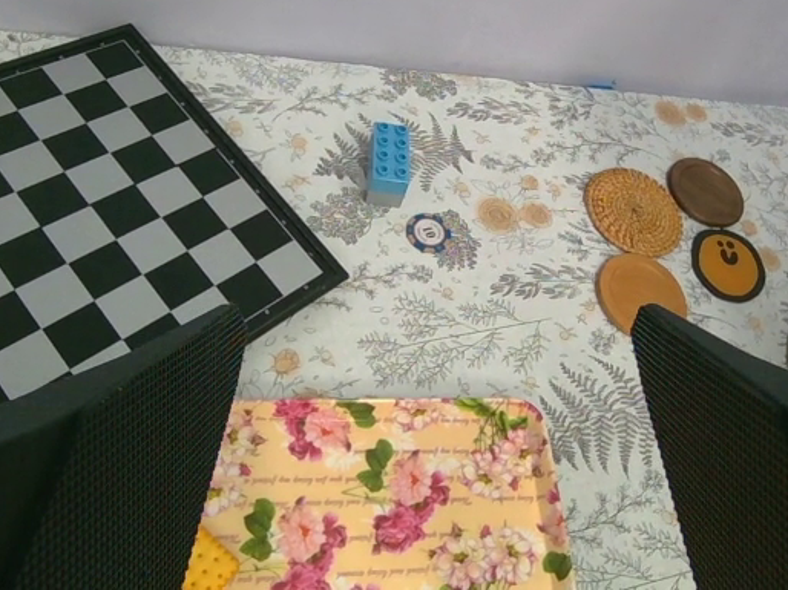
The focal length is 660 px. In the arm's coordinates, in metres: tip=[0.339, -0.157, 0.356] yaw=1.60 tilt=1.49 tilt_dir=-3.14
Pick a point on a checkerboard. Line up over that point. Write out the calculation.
Checkerboard: at (39, 210)
Going straight down, the gripper lands at: (293, 554)
Error right in the image ≈ -0.212 m
Error up in the image ≈ 0.213 m
Image right, in the arm's axes = (cos(yaw), sin(yaw)) = (cos(1.60), sin(1.60)) = (-0.029, 1.000)
Image up, in the arm's axes = (-sin(yaw), cos(yaw)) = (-1.000, -0.029)
Move = error right × image right + error up × image up = -0.212 × (-0.029, 1.000) + 0.213 × (-1.000, -0.029) = (-0.207, -0.218) m
Target = tip + move = (0.339, -0.157) + (-0.207, -0.218) = (0.132, -0.375) m
Distance to move = √((-0.207)² + (-0.218)²) = 0.301 m
Lined up already (within 0.02 m)? 0.301 ≥ 0.02, so no
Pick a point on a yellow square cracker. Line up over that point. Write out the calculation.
Yellow square cracker: at (210, 552)
Going straight down, the gripper lands at: (293, 554)
Error right in the image ≈ -0.050 m
Error up in the image ≈ -0.003 m
Image right, in the arm's axes = (cos(yaw), sin(yaw)) = (cos(1.60), sin(1.60)) = (-0.029, 1.000)
Image up, in the arm's axes = (-sin(yaw), cos(yaw)) = (-1.000, -0.029)
Move = error right × image right + error up × image up = -0.050 × (-0.029, 1.000) + (-0.003) × (-1.000, -0.029) = (0.004, -0.050) m
Target = tip + move = (0.339, -0.157) + (0.004, -0.050) = (0.343, -0.207) m
Distance to move = √(0.004² + (-0.050)²) = 0.050 m
Lined up already (within 0.02 m)? 0.050 ≥ 0.02, so no
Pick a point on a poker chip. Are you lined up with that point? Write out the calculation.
Poker chip: at (426, 230)
Going straight down, the gripper lands at: (293, 554)
Error right in the image ≈ 0.082 m
Error up in the image ≈ 0.265 m
Image right, in the arm's axes = (cos(yaw), sin(yaw)) = (cos(1.60), sin(1.60)) = (-0.029, 1.000)
Image up, in the arm's axes = (-sin(yaw), cos(yaw)) = (-1.000, -0.029)
Move = error right × image right + error up × image up = 0.082 × (-0.029, 1.000) + 0.265 × (-1.000, -0.029) = (-0.267, 0.074) m
Target = tip + move = (0.339, -0.157) + (-0.267, 0.074) = (0.072, -0.083) m
Distance to move = √((-0.267)² + 0.074²) = 0.277 m
Lined up (within 0.02 m)? 0.277 ≥ 0.02, so no
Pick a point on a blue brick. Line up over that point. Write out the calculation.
Blue brick: at (391, 138)
Going straight down, the gripper lands at: (293, 554)
Error right in the image ≈ 0.038 m
Error up in the image ≈ 0.328 m
Image right, in the arm's axes = (cos(yaw), sin(yaw)) = (cos(1.60), sin(1.60)) = (-0.029, 1.000)
Image up, in the arm's axes = (-sin(yaw), cos(yaw)) = (-1.000, -0.029)
Move = error right × image right + error up × image up = 0.038 × (-0.029, 1.000) + 0.328 × (-1.000, -0.029) = (-0.329, 0.028) m
Target = tip + move = (0.339, -0.157) + (-0.329, 0.028) = (0.010, -0.129) m
Distance to move = √((-0.329)² + 0.028²) = 0.330 m
Lined up already (within 0.02 m)? 0.330 ≥ 0.02, so no
